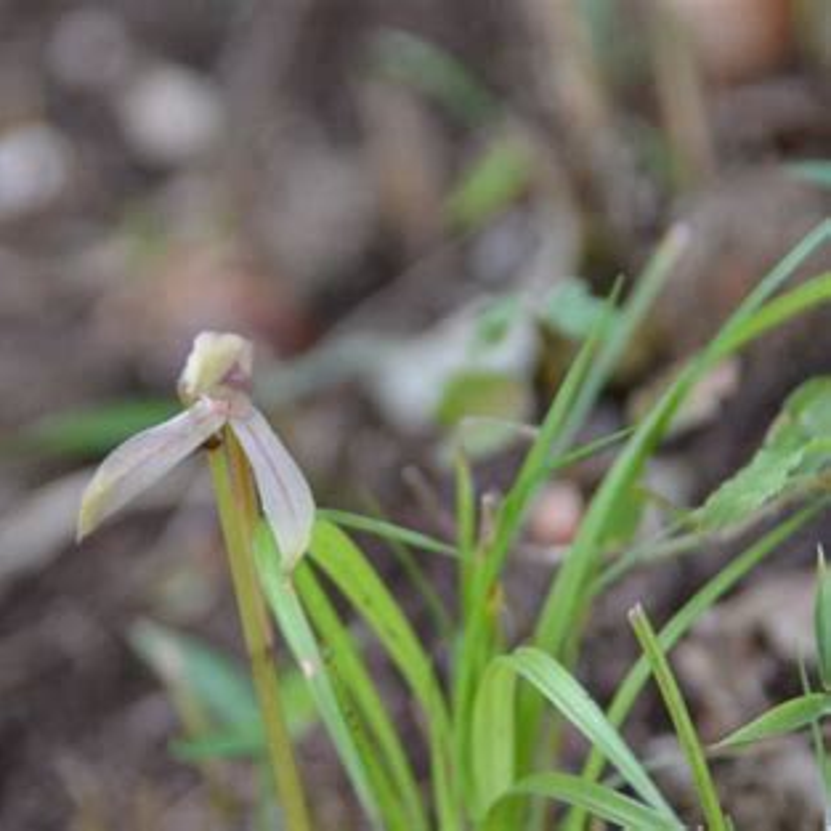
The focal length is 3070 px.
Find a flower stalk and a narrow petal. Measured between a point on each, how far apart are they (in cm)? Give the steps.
Flower stalk: at (237, 503), depth ≈ 39.1 cm
Narrow petal: at (277, 487), depth ≈ 37.4 cm
Offset across the image ≈ 0.5 cm
Depth offset = 39.1 − 37.4 = 1.7 cm
Total distance = √(offset across the image² + depth offset²) = √(0.5² + 1.7²) = 1.8 cm
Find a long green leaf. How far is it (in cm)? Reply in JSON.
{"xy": [399, 654], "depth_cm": 42.4}
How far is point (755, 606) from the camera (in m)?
0.470
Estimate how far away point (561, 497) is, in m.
0.501
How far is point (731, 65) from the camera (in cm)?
60.2
